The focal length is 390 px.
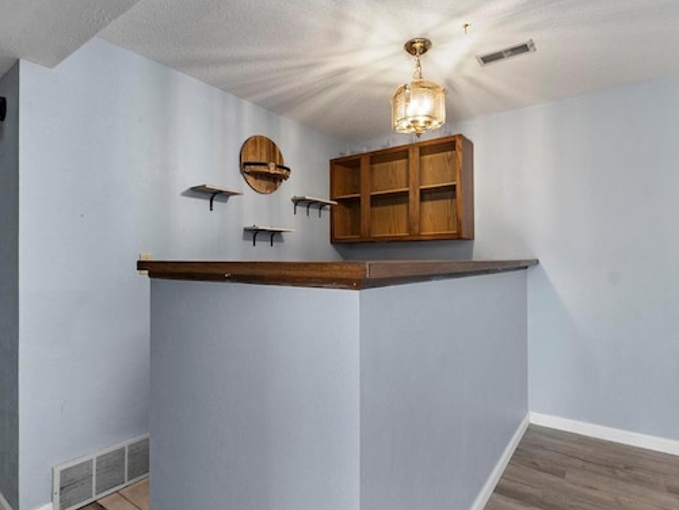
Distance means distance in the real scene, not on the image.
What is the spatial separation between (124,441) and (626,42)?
3.30 metres

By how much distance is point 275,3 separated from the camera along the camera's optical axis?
1.71m

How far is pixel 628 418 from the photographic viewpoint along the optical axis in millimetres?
2405

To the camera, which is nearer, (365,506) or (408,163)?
(365,506)

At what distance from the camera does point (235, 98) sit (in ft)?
8.96

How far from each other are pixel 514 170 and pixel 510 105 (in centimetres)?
46

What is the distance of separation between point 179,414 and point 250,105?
2.18m

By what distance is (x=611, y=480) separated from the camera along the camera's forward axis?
2.00 meters

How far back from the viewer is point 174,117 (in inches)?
93.0

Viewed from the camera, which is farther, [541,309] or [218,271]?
[541,309]

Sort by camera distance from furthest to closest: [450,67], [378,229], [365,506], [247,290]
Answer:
[378,229] > [450,67] > [247,290] > [365,506]

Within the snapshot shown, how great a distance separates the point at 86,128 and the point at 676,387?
355 cm

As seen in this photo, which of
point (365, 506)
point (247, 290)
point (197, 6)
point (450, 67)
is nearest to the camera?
point (365, 506)

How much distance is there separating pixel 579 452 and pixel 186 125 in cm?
309

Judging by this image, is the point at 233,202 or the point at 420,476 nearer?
the point at 420,476

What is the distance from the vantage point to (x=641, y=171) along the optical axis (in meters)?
2.37

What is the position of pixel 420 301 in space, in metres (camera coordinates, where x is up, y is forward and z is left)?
(-0.15, 1.22, -0.26)

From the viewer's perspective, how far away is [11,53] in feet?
5.66

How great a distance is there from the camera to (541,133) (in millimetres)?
2745

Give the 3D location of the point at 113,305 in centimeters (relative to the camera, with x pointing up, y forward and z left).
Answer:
(-26, 206, 115)

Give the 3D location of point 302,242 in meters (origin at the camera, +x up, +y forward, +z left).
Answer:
(0.11, 3.34, 0.30)

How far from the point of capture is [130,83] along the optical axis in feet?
7.08

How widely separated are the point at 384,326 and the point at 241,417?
20.6 inches
